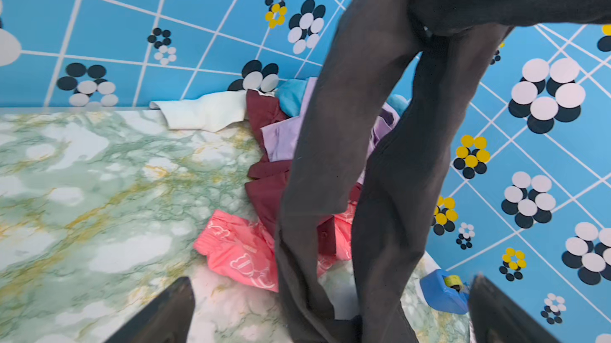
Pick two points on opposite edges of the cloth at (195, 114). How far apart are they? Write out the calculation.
Real size ≈ 16.8 cm
Opposite edges: (165, 118), (245, 108)
Apparent size = √((245 − 165)² + (118 − 108)²) = 81 px
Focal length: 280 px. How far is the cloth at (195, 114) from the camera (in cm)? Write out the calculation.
Distance = focal length × real size / apparent size = 280 × 16.8 / 81 = 58.1 cm
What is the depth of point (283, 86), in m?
0.725
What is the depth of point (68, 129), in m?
0.407
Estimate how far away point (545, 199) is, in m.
0.582
